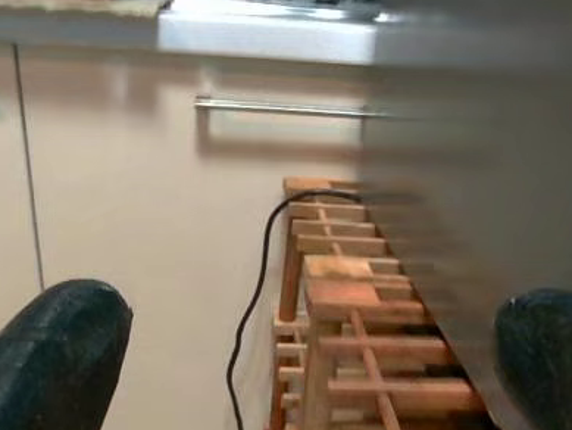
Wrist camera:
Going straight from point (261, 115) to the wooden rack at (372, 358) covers 352 millimeters.
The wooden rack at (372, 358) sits 369 millimeters from the camera.
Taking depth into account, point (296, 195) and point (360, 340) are 284 millimeters apart.
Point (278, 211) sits 661 millimeters from the camera.
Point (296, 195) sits 649 millimeters from the camera.
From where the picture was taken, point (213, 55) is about 625 millimeters away.
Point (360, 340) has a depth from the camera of 387 millimeters.
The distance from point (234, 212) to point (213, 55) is 173 millimeters.
